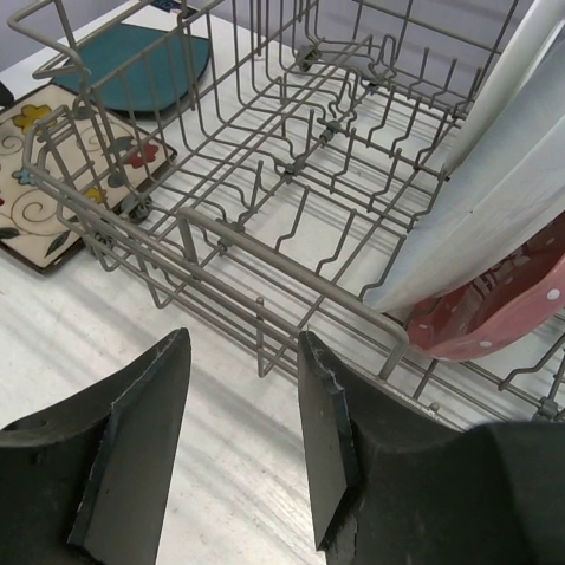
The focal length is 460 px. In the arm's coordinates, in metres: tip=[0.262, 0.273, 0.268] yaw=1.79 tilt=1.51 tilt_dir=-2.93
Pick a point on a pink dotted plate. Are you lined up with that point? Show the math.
Pink dotted plate: pixel (479, 324)
Spot straight below the gripper: (257, 501)
Error right in the image: about 0.135 m
Error up in the image: about 0.070 m
Image right, in the arm's axes = (cos(yaw), sin(yaw)) = (cos(1.79), sin(1.79)) = (-0.217, 0.976)
Image up, in the arm's axes = (-sin(yaw), cos(yaw)) = (-0.976, -0.217)
Move = error right * image right + error up * image up = 0.135 * (-0.217, 0.976) + 0.070 * (-0.976, -0.217) = (-0.098, 0.117) m
Target = tip + move = (0.262, 0.273) + (-0.098, 0.117) = (0.164, 0.390) m
Distance to move = sqrt((-0.098)^2 + 0.117^2) = 0.153 m
Lined up (within 0.02 m)? 0.153 >= 0.02, so no
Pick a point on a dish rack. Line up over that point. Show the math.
Dish rack: pixel (311, 158)
Spot straight below the gripper: (257, 501)
Error right in the image: about 0.060 m
Error up in the image: about 0.356 m
Image right, in the arm's axes = (cos(yaw), sin(yaw)) = (cos(1.79), sin(1.79)) = (-0.217, 0.976)
Image up, in the arm's axes = (-sin(yaw), cos(yaw)) = (-0.976, -0.217)
Move = error right * image right + error up * image up = 0.060 * (-0.217, 0.976) + 0.356 * (-0.976, -0.217) = (-0.360, -0.019) m
Target = tip + move = (0.262, 0.273) + (-0.360, -0.019) = (-0.098, 0.254) m
Distance to move = sqrt((-0.360)^2 + (-0.019)^2) = 0.361 m
Already lined up (within 0.02 m)? 0.361 >= 0.02, so no
